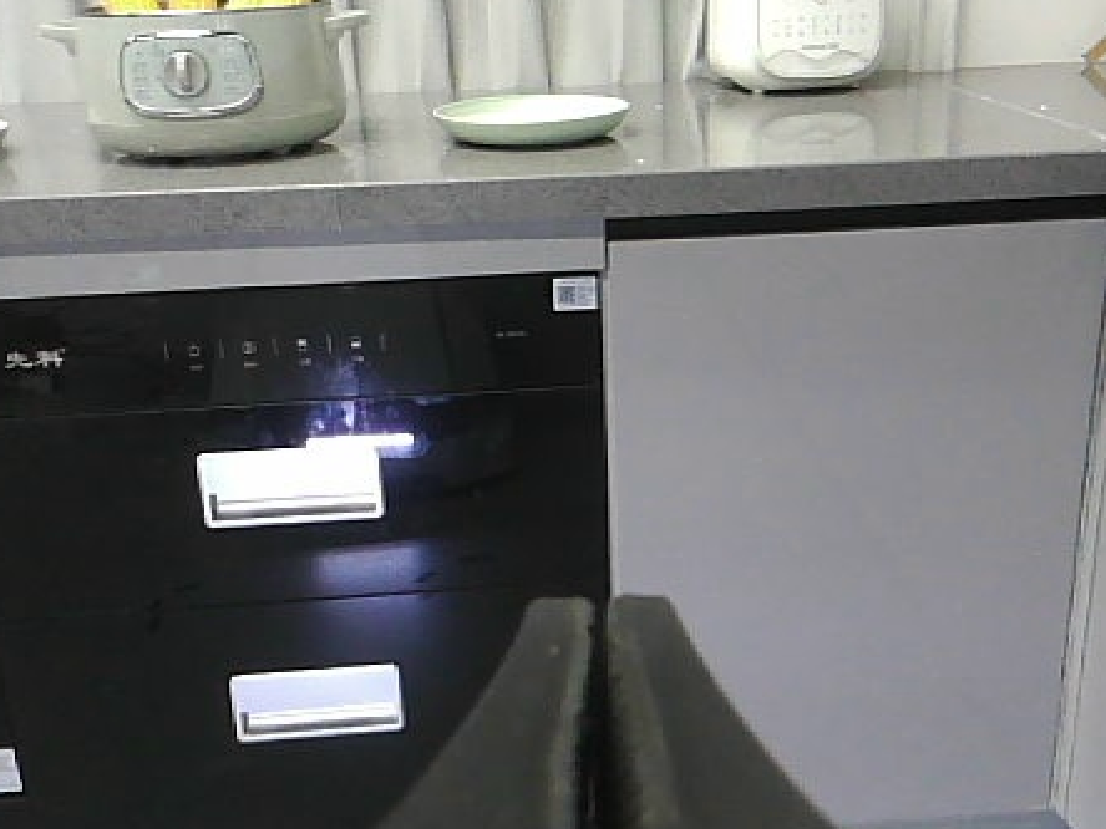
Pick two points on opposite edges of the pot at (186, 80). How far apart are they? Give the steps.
Actual size ≈ 24.3 cm
Edges: (80, 84), (341, 76)
Size in the image = √((341 - 80)² + (84 - 76)²) = 261 px
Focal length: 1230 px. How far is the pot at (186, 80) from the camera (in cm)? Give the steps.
Distance = focal length × actual size / size in the image = 1230 × 24.3 / 261 = 114.5 cm
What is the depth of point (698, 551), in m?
1.19
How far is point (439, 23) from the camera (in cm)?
157.6
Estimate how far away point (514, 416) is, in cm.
113.2
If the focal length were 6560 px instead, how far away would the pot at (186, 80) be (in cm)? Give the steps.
Distance = focal length × actual size / size in the image = 6560 × 24.3 / 261 = 610.8 cm
